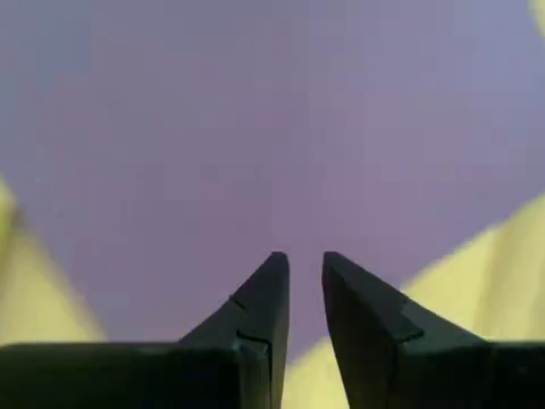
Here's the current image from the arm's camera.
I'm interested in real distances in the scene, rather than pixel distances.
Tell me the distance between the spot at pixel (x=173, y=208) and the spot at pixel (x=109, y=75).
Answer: 64 mm.
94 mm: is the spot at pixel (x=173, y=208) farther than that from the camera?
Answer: Yep.
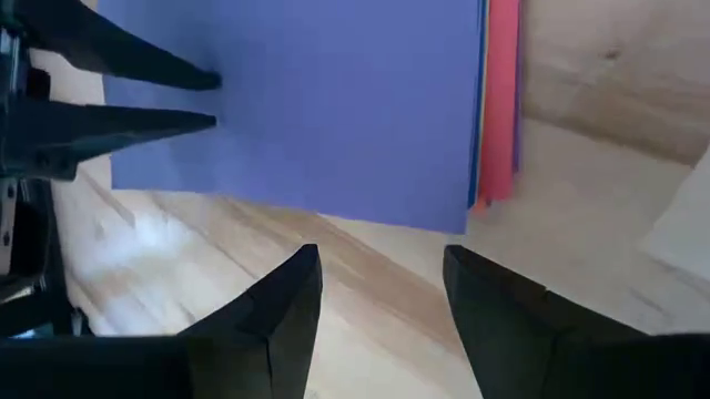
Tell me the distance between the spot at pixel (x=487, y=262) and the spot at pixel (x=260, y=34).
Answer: 136 mm.
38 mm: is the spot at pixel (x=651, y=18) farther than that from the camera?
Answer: Yep.
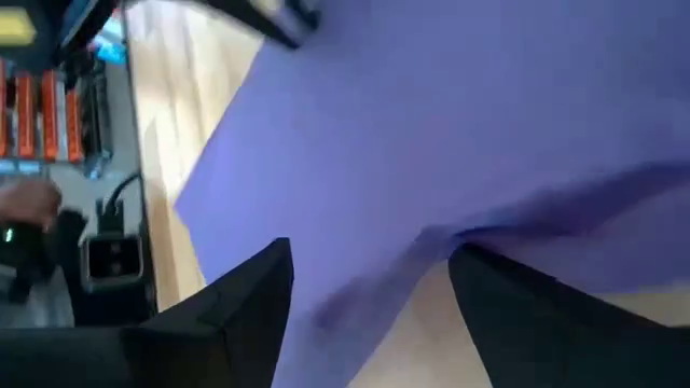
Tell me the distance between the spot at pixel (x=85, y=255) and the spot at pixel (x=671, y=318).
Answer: 390 mm.
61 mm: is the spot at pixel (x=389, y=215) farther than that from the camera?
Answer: Yep.
